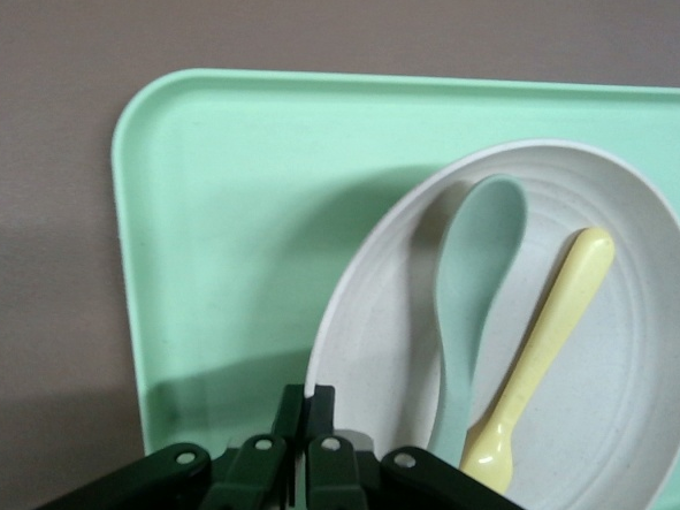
How far from the camera would you say pixel (532, 149) is in mm? 160
How far is pixel (305, 229) from where the picture was taken in mm? 193
Tell me the distance from the viewpoint to pixel (45, 99). (Unit: mm) 162
Estimate the camera's range to pixel (173, 243). (Unit: mm) 176
Depth reading at pixel (464, 379) in mm? 173
